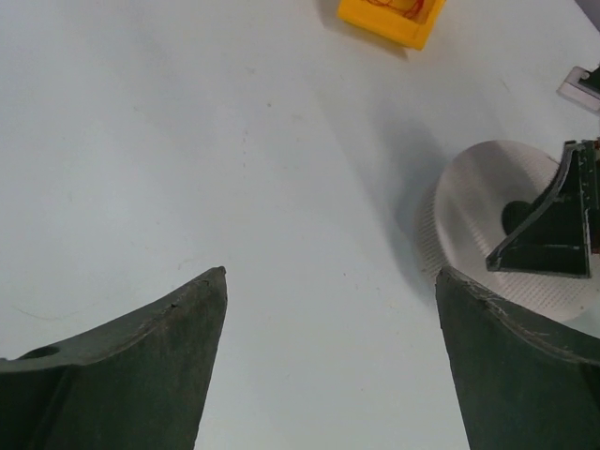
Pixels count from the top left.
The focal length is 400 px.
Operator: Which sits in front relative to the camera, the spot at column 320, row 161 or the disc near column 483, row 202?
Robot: The disc near column 483, row 202.
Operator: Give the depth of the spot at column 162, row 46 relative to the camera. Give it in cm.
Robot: 48.9 cm.
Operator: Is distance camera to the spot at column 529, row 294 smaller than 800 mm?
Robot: Yes.
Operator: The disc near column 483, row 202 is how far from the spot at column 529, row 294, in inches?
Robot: 4.0 in.
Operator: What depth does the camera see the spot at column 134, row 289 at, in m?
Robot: 0.387 m.
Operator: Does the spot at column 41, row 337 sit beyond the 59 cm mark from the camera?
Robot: No.
